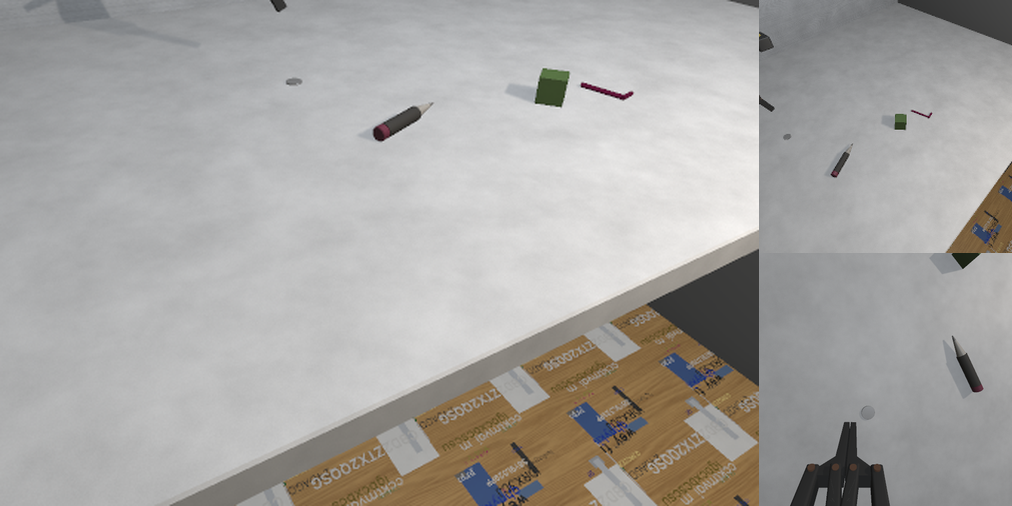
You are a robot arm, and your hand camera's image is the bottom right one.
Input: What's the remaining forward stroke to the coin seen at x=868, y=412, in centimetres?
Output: 7.1
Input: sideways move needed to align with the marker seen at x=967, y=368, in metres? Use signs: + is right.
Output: 0.176
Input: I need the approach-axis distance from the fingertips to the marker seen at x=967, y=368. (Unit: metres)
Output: 0.115
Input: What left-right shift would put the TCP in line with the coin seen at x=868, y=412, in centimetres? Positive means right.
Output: 1.9
